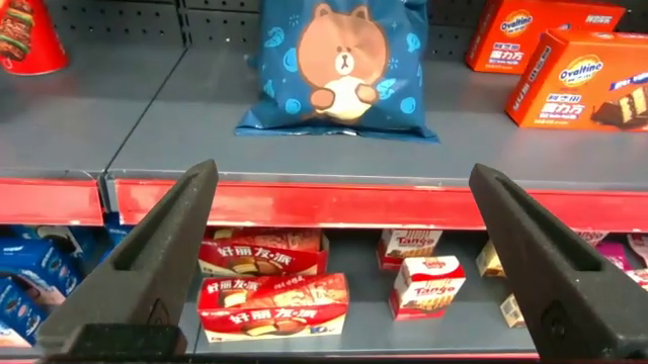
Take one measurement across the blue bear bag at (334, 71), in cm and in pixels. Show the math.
Real size ≈ 16.9 cm
Edges: (257, 71), (421, 71)
Size in the image = 421 - 257 = 164 px
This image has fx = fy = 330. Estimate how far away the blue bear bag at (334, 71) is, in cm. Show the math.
Distance from the camera = focal length * real size / size in the image = 330 * 16.9 / 164 = 34.0 cm
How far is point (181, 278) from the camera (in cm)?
9.0
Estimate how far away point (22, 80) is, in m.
0.390
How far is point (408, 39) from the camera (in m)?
0.334
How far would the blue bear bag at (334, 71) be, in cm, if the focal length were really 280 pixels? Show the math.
Distance from the camera = focal length * real size / size in the image = 280 * 16.9 / 164 = 28.9 cm
